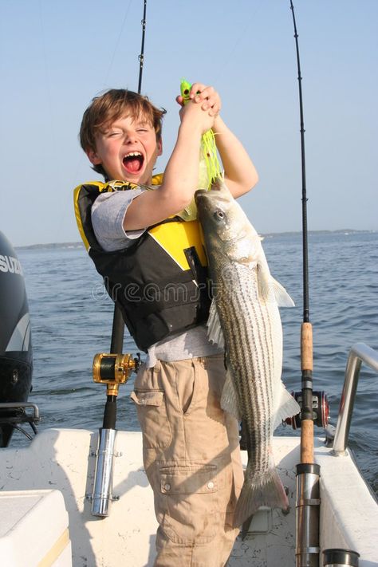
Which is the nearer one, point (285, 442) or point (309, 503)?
point (309, 503)

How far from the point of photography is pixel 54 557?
8.61 ft

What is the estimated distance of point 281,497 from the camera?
114 inches

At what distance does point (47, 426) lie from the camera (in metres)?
7.89

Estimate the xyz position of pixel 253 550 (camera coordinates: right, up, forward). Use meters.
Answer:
(0.39, -1.63, 4.02)

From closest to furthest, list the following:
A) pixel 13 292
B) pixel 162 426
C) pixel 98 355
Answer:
pixel 162 426
pixel 98 355
pixel 13 292

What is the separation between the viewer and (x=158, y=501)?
2.89 metres

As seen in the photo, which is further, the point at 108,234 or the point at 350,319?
the point at 350,319

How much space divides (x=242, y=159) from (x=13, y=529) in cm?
193

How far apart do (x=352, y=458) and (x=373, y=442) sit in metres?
3.50

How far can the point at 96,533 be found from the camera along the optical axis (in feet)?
13.6

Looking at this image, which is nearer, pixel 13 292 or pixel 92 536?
pixel 92 536

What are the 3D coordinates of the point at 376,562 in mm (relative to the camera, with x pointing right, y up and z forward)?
(735, -1093, 2586)

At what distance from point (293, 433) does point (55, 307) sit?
40.3 feet

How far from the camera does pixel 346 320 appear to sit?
14023 mm

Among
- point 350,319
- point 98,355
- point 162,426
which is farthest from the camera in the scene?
point 350,319

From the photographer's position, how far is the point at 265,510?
4016 millimetres

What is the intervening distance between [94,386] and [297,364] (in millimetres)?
3010

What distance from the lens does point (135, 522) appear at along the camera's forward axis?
4152mm

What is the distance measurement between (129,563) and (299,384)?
5.06m

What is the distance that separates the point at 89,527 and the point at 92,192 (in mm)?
2230

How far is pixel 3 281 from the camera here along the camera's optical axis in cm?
566

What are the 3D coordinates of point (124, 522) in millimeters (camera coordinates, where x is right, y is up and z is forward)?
(-409, -1504, 4152)
